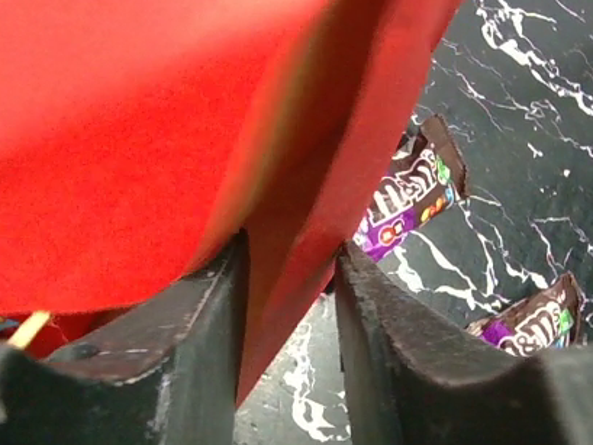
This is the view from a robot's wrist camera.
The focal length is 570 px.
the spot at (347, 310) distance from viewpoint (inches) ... 5
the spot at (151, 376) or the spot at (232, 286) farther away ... spot at (232, 286)
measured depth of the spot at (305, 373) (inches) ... 13
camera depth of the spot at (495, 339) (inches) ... 14
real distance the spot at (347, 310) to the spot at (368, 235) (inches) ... 9
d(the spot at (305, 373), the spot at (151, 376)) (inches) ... 11
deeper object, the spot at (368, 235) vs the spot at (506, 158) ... spot at (506, 158)
